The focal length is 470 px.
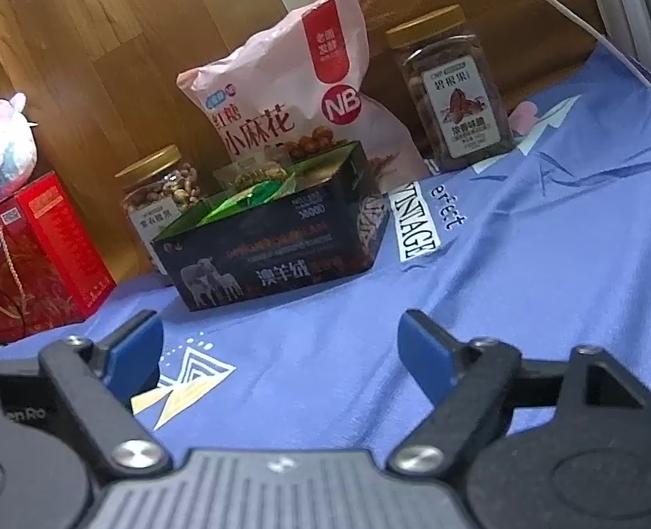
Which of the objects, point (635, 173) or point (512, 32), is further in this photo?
point (512, 32)

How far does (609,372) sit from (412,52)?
444mm

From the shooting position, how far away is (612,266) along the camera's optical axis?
0.250m

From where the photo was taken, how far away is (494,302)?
28.3 centimetres

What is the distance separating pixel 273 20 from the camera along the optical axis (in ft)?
1.713

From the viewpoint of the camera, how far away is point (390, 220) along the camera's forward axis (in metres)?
0.471

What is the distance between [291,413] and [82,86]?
532mm

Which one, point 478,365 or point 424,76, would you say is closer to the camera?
point 478,365

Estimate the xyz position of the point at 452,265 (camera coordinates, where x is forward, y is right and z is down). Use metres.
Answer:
(0.318, 0.087, 0.002)

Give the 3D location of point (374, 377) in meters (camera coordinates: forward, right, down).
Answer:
(0.268, 0.029, 0.065)

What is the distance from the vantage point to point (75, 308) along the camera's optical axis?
0.573 m

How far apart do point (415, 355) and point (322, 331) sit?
0.224m

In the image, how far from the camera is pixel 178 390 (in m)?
0.349

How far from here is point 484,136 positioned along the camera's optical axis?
471mm

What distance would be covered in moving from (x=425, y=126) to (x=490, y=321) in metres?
0.280

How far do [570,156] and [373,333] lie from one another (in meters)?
0.239

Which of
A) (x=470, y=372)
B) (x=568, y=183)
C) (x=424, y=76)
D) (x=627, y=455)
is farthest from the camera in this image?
(x=424, y=76)

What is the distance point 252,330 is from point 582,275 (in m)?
0.248

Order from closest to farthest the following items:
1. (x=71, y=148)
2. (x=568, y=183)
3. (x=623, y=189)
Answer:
(x=623, y=189), (x=568, y=183), (x=71, y=148)

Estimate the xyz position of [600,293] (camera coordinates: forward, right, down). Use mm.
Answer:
(240, 158, 21)

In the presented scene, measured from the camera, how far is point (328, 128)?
49.2 centimetres

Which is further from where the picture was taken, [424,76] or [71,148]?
[71,148]

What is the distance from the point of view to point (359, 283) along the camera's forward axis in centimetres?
36.7
